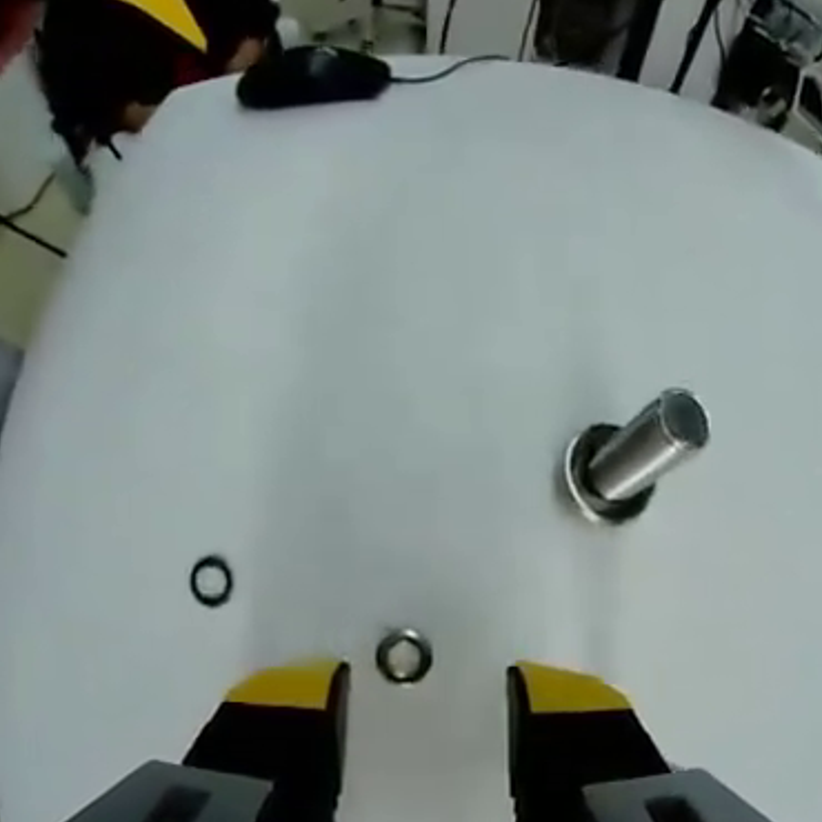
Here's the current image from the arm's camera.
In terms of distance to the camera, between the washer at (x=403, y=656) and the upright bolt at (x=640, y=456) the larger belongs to the washer.
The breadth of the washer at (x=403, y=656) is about 1.8 centimeters.
